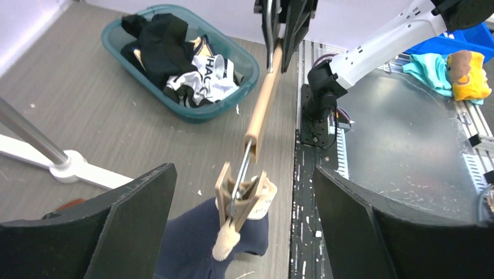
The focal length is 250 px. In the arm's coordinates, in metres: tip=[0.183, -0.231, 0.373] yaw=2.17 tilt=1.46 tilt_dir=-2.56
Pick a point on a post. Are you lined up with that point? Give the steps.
Post: pixel (13, 119)
Spot straight below the gripper: (239, 180)
Error right in the image ~ -0.289 m
Error up in the image ~ 0.141 m
Image right, in the arm's axes = (cos(yaw), sin(yaw)) = (cos(2.17), sin(2.17)) = (-0.564, 0.826)
Image up, in the arm's axes = (-sin(yaw), cos(yaw)) = (-0.826, -0.564)
Move = error right * image right + error up * image up = -0.289 * (-0.564, 0.826) + 0.141 * (-0.826, -0.564) = (0.047, -0.318) m
Goal = tip + move = (0.183, -0.231) + (0.047, -0.318) = (0.230, -0.549) m
Distance to move = sqrt(0.047**2 + (-0.318)**2) = 0.321 m
Lined up (within 0.02 m)? 0.321 >= 0.02, so no
